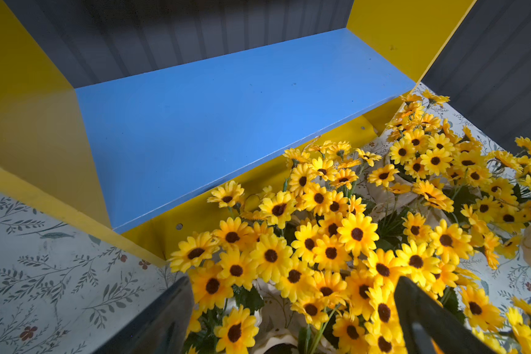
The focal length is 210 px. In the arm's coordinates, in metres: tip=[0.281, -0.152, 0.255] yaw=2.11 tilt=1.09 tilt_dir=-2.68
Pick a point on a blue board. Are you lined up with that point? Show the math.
Blue board: pixel (183, 126)
Spot straight below the gripper: (268, 312)
Error right in the image ≈ -0.124 m
Error up in the image ≈ 0.174 m
Image right, in the arm's axes = (cos(yaw), sin(yaw)) = (cos(2.11), sin(2.11)) = (-0.513, 0.858)
Image up, in the arm's axes = (-sin(yaw), cos(yaw)) = (-0.858, -0.513)
Move = error right × image right + error up × image up = -0.124 × (-0.513, 0.858) + 0.174 × (-0.858, -0.513) = (-0.086, -0.196) m
Target = tip + move = (0.281, -0.152) + (-0.086, -0.196) = (0.195, -0.348) m
Length of the move = √((-0.086)² + (-0.196)²) = 0.214 m
Lined up (within 0.02 m)? 0.214 ≥ 0.02, so no
